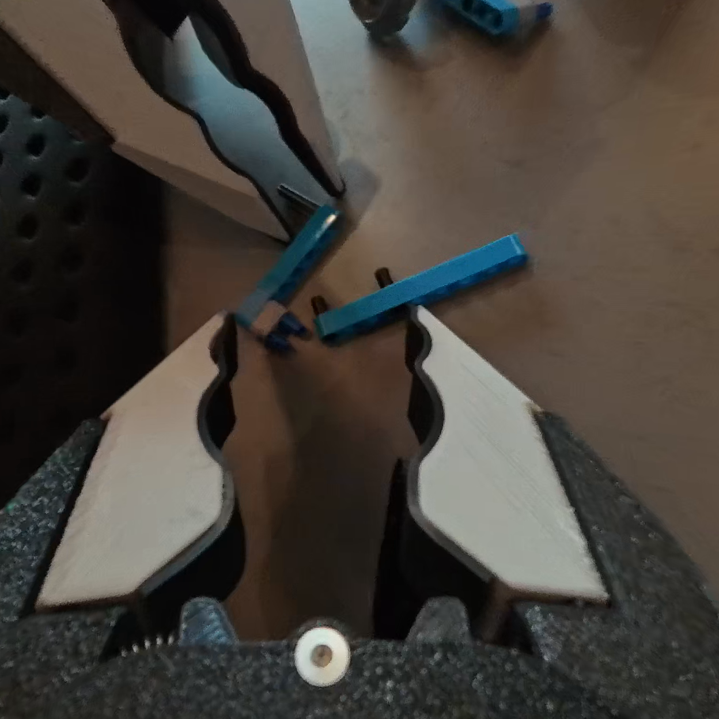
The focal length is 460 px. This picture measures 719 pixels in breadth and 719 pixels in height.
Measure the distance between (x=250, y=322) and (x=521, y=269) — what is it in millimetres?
92

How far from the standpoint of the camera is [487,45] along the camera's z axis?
0.18 metres

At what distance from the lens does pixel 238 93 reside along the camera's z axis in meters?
0.21

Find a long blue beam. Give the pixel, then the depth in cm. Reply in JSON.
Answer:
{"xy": [422, 286], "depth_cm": 15.2}

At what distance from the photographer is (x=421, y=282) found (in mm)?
153

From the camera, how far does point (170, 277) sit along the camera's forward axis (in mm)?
186

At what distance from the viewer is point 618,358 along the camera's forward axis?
0.14m

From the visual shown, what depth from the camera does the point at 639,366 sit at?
0.14m

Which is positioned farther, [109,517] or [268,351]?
[268,351]

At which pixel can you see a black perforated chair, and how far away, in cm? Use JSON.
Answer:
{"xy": [15, 196], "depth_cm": 19.0}

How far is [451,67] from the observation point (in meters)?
0.18

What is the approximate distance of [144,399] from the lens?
0.306 ft

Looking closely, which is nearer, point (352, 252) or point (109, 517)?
point (109, 517)

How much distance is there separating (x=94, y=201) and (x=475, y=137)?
0.15m

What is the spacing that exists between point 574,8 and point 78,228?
8.10 inches

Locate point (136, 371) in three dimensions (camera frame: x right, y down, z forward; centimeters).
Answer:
(-8.2, 0.4, 16.4)

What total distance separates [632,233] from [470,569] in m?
0.13

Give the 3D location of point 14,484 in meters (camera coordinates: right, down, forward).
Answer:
(-0.119, 0.043, 0.151)
